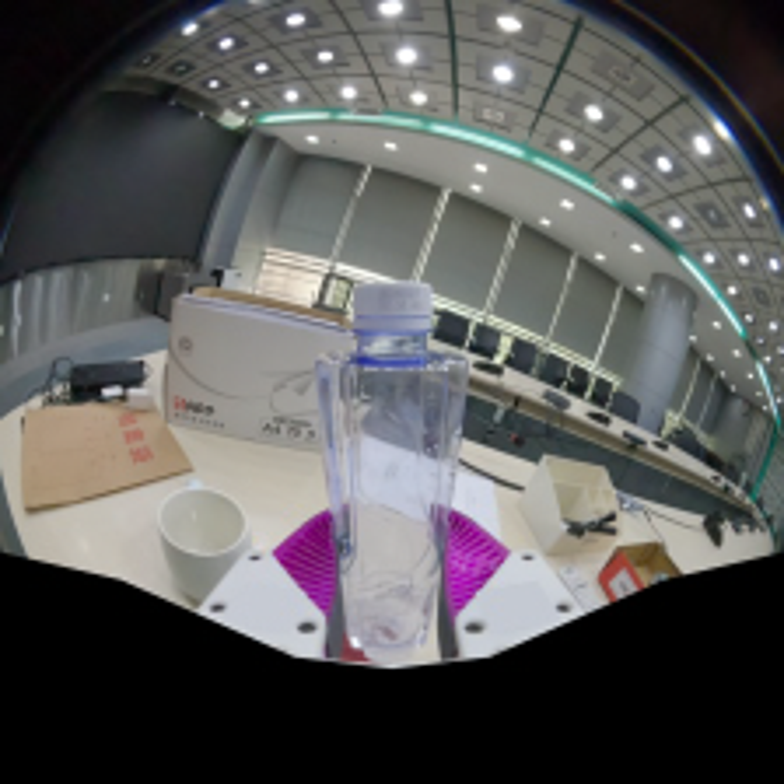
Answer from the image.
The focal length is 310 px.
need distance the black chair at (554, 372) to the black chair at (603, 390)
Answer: 1.735m.
